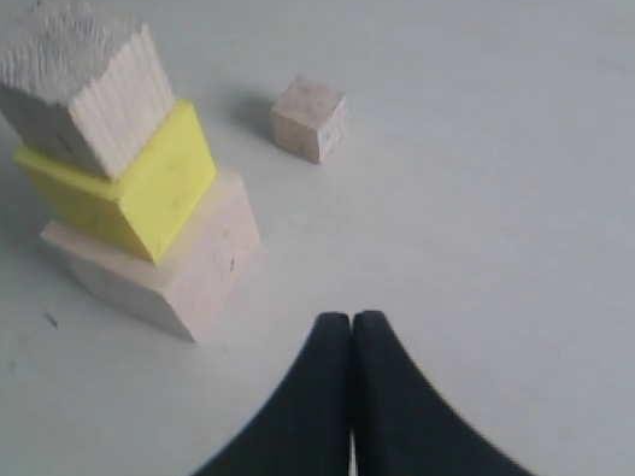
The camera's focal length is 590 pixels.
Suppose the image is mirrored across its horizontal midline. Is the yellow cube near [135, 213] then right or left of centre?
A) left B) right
A)
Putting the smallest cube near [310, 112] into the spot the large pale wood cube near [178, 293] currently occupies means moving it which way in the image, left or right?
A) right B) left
B)
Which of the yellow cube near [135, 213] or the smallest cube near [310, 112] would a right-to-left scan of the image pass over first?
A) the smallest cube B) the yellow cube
A)
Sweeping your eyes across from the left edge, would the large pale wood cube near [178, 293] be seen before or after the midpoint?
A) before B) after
A)
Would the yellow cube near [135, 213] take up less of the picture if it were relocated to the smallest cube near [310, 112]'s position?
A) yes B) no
A)
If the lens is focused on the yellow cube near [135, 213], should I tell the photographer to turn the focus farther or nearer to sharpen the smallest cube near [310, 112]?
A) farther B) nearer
A)
